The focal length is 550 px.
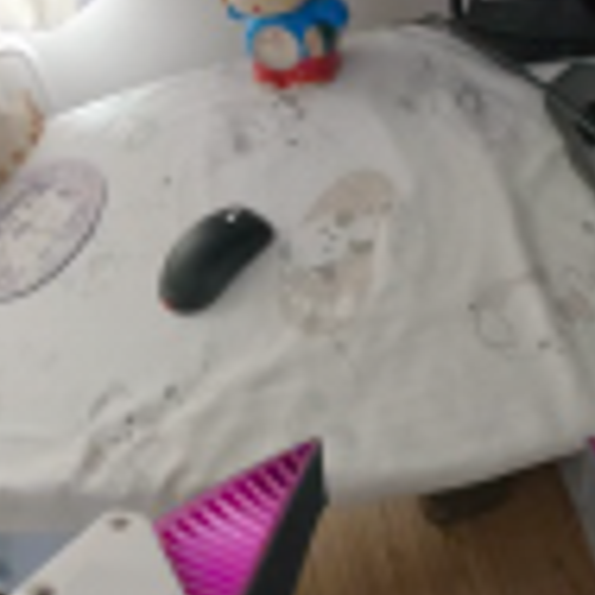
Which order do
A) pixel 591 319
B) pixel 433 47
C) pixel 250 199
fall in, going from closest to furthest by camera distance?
pixel 591 319, pixel 250 199, pixel 433 47

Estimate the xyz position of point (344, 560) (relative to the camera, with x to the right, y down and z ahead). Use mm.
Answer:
(70, 581, 1130)

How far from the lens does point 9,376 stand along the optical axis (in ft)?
1.674

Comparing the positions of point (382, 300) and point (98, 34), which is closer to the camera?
point (382, 300)

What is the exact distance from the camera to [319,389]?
43.5 centimetres

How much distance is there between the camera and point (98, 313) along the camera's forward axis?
531 millimetres

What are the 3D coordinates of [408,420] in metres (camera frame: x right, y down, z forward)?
(0.079, 0.093, 0.405)

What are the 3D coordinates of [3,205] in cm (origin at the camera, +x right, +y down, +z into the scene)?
(-42.0, -10.8, 67.7)

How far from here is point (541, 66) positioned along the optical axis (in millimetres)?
616

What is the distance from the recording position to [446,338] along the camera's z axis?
1.424 feet

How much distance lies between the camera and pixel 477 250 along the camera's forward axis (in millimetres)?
475

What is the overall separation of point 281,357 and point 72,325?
0.230 meters

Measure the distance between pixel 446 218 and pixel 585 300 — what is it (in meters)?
0.153

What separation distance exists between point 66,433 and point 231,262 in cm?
22.5

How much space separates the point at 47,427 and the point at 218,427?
17.9 cm

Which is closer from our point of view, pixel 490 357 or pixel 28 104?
pixel 490 357

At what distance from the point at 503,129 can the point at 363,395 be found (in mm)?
341

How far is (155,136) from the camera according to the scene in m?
0.681

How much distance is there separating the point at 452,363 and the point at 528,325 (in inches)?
2.83

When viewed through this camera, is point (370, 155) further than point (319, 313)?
Yes

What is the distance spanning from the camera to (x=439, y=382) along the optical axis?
416mm

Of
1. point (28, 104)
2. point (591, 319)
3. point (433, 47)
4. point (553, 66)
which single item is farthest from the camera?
point (28, 104)

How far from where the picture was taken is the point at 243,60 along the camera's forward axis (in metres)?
0.750
